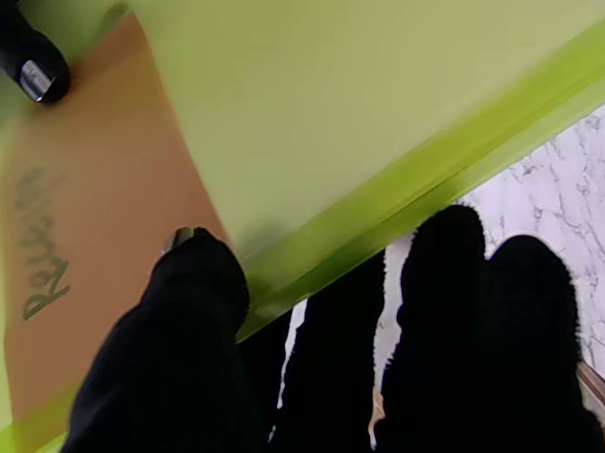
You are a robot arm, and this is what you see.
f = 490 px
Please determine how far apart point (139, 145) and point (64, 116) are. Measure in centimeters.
approx 4.6 cm

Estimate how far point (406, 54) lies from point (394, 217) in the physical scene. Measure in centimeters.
approx 5.7 cm

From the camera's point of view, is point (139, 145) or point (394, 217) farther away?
Point (139, 145) is further away.

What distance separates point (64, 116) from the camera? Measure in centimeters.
Depth: 19.7 cm.

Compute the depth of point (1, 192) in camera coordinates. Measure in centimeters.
19.0 cm from the camera.

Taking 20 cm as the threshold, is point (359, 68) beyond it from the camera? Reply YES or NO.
NO

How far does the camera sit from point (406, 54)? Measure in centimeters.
14.8 cm from the camera.

